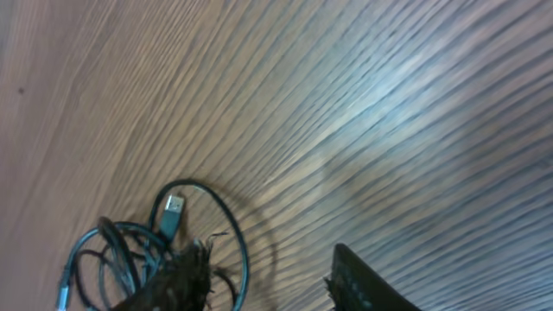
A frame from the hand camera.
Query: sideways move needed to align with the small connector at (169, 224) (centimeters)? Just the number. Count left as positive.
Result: 9
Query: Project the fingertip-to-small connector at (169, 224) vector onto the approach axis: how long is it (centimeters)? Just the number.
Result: 13
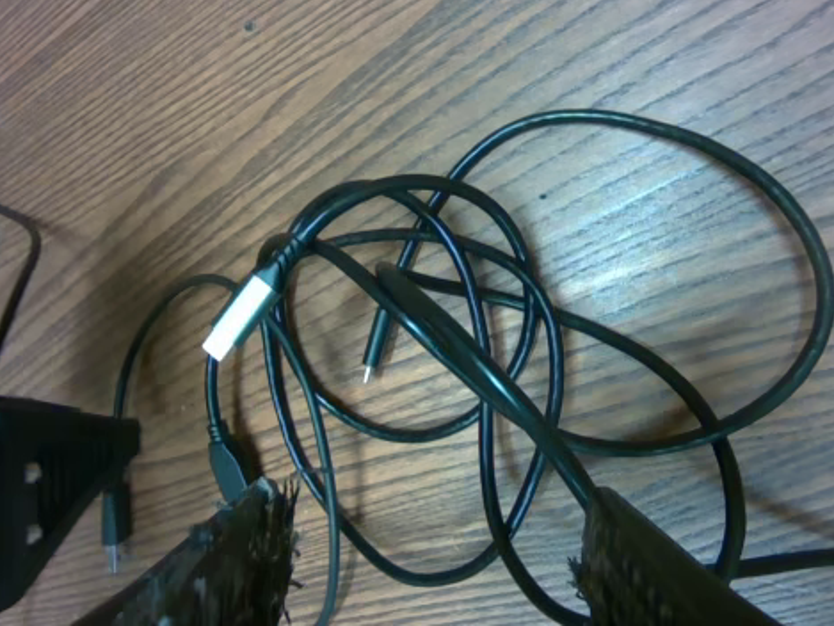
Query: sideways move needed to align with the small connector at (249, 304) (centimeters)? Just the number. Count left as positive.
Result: 6
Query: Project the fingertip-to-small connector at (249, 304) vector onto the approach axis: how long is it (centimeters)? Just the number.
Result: 8
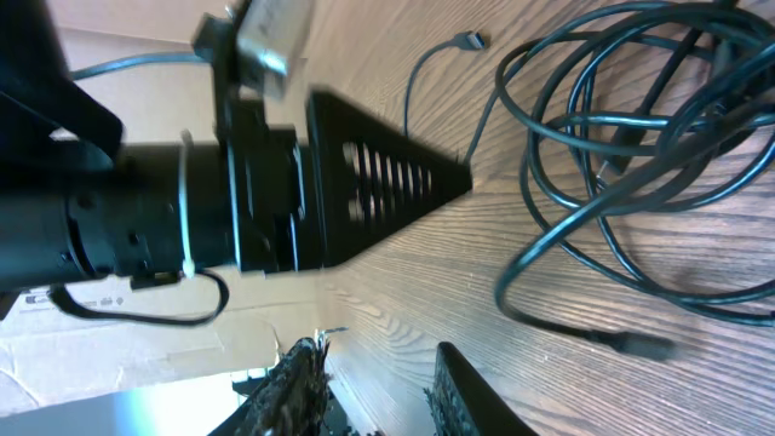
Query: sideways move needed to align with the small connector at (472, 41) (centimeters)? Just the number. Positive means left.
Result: -7
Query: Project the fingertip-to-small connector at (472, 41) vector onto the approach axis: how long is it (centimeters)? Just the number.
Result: 29
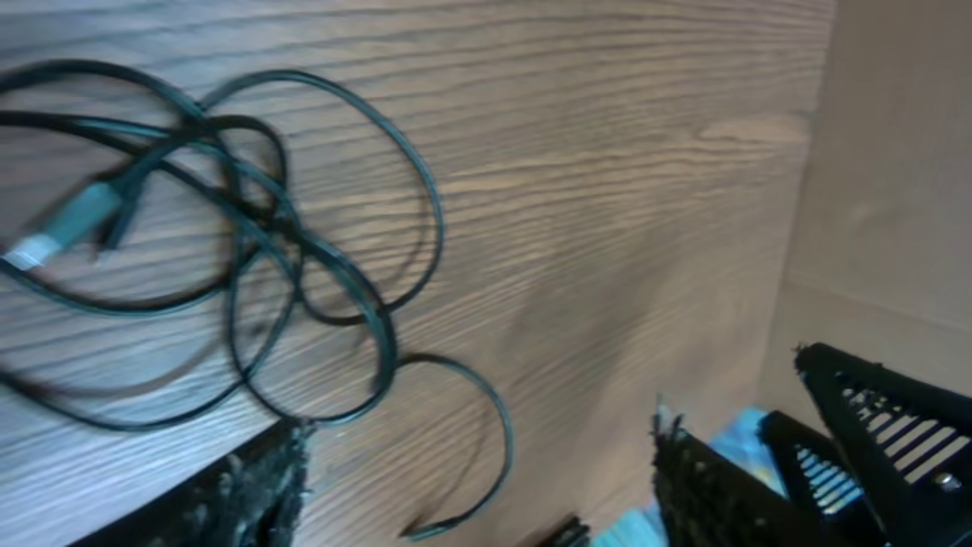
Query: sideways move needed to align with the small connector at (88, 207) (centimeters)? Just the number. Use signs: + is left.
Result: 16
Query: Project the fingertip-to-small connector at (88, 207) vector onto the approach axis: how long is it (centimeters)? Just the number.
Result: 11
